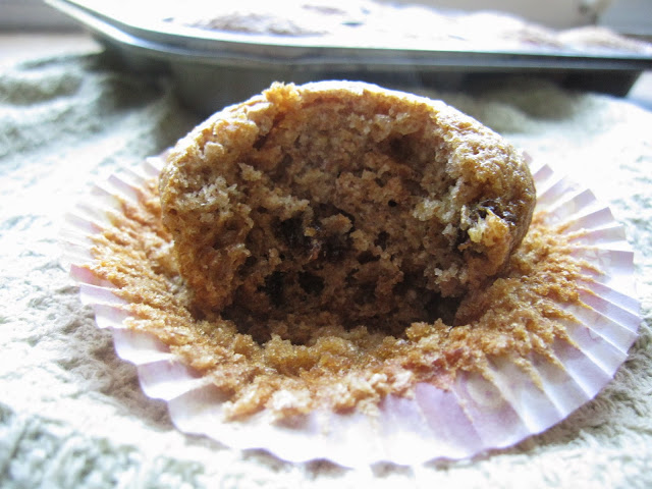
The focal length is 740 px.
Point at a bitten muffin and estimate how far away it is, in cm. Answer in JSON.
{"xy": [340, 210], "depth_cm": 15.8}
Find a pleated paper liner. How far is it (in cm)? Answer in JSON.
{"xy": [397, 417], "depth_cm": 12.8}
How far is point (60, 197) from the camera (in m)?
0.194
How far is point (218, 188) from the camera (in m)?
0.148
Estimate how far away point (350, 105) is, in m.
0.151
